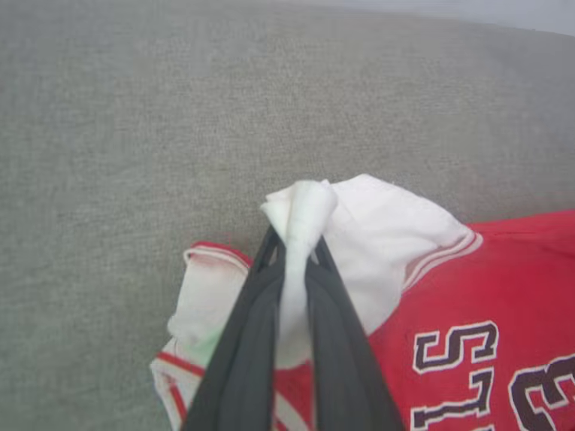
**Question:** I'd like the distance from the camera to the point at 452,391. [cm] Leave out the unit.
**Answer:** 17.7

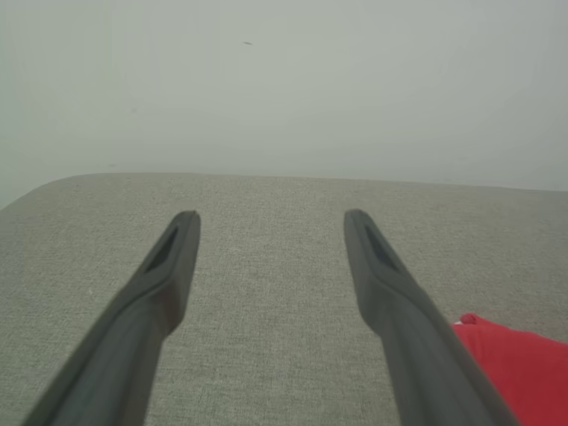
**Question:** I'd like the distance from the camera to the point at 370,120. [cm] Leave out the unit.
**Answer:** 63.4

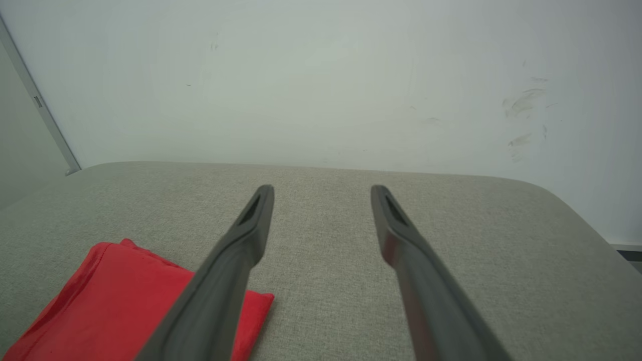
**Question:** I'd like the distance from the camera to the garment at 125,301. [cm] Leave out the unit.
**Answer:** 24.5

